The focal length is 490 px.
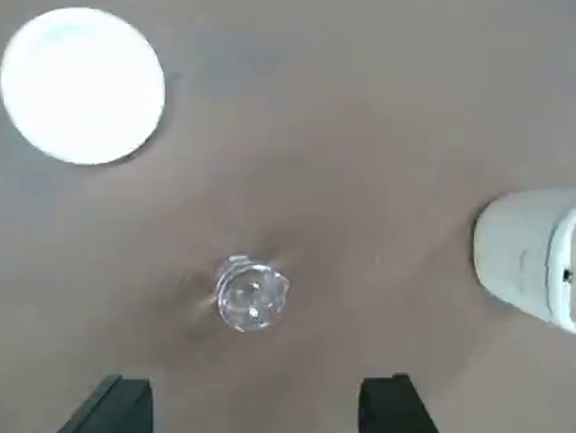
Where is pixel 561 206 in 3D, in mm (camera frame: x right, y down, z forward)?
(256, -9, 453)

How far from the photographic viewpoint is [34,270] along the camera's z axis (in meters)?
0.432

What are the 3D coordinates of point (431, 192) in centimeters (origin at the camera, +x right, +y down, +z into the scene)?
(15.9, -2.6, 53.9)

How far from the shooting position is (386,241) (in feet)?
1.739

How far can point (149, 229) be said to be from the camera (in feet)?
1.496

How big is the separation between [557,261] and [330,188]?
0.725ft

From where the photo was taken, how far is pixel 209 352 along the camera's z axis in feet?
1.599

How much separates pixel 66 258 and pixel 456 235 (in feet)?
1.347

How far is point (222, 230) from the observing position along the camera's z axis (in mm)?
476

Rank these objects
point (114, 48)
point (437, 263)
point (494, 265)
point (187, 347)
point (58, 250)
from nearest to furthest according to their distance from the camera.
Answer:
1. point (114, 48)
2. point (58, 250)
3. point (187, 347)
4. point (494, 265)
5. point (437, 263)

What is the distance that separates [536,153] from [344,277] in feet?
0.906

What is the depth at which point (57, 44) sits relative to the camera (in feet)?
1.295

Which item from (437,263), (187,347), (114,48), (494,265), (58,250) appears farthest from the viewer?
(437,263)

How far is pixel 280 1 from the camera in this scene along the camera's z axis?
0.466 m

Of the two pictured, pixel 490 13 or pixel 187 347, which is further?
pixel 490 13

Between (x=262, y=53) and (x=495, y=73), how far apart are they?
0.267m

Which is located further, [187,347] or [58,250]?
[187,347]

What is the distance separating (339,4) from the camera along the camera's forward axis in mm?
483

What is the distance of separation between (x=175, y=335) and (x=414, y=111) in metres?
0.336

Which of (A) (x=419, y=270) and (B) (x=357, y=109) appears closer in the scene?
(B) (x=357, y=109)

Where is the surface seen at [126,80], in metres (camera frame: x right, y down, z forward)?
(-0.137, -0.115, 0.416)

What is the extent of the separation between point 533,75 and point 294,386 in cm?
44.3

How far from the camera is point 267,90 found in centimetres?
47.2
